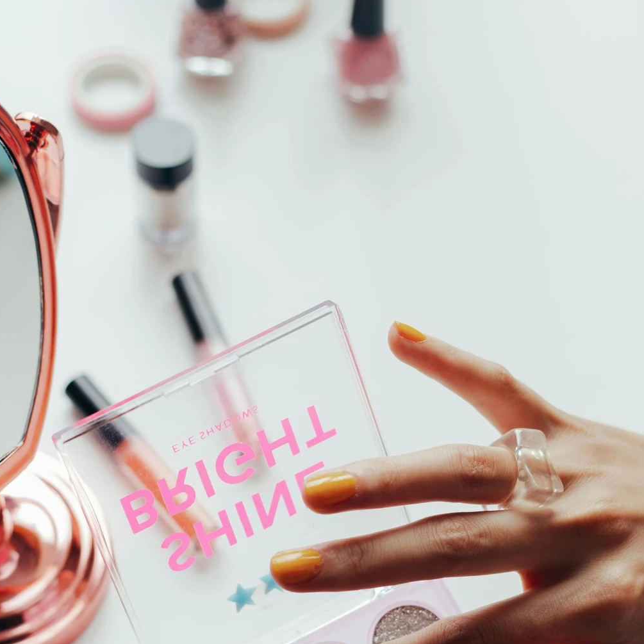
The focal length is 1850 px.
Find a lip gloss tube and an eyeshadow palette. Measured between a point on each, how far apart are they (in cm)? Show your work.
Lip gloss tube: at (210, 346), depth ~ 66.3 cm
Eyeshadow palette: at (263, 643), depth ~ 61.2 cm
Gap in the image plane ~ 10.6 cm
Depth gap = 66.3 - 61.2 = 5.1 cm
Distance = sqrt(gap in the image plane**2 + depth gap**2) = sqrt(10.6**2 + 5.1**2) = 11.8 cm
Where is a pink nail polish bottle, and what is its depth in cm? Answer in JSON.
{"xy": [210, 9], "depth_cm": 72.9}
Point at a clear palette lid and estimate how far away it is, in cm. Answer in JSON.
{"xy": [227, 493], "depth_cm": 60.2}
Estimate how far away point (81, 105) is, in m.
0.71
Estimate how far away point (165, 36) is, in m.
0.74
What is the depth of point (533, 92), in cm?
74.4
